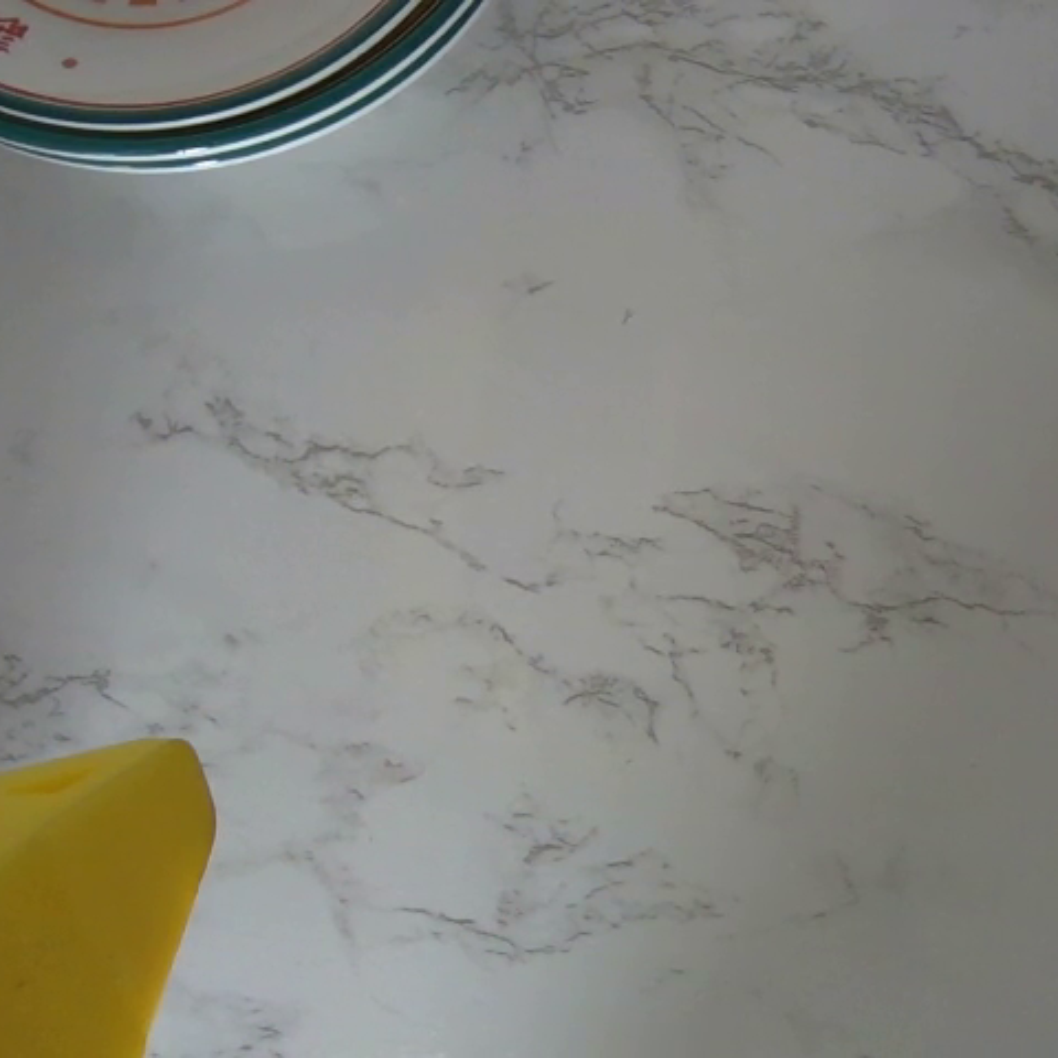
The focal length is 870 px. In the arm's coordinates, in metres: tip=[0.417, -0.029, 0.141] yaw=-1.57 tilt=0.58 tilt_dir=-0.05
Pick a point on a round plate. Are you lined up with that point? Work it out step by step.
Round plate: at (113, 65)
Going straight down, the gripper lands at: (631, 673)
Gap right in the image ≈ -0.127 m
Gap up in the image ≈ 0.148 m
Image right, in the arm's axes = (cos(yaw), sin(yaw)) = (cos(-1.57), sin(-1.57)) = (0.001, -1.000)
Image up, in the arm's axes = (-sin(yaw), cos(yaw)) = (1.000, 0.001)
Move = gap right × image right + gap up × image up = -0.127 × (0.001, -1.000) + 0.148 × (1.000, 0.001) = (0.148, 0.127) m
Goal = tip + move = (0.417, -0.029) + (0.148, 0.127) = (0.565, 0.098) m
Length of the move = √(0.148² + 0.127²) = 0.195 m
Lined up (within 0.02 m)? 0.195 ≥ 0.02, so no
